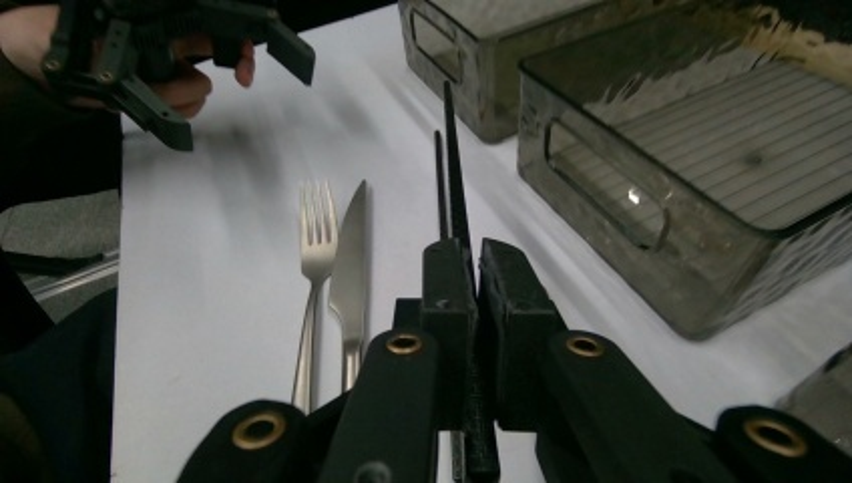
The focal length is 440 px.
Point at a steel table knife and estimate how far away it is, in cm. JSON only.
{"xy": [346, 290], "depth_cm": 24.3}
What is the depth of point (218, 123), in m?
0.384
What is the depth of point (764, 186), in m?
0.256
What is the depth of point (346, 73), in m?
0.413
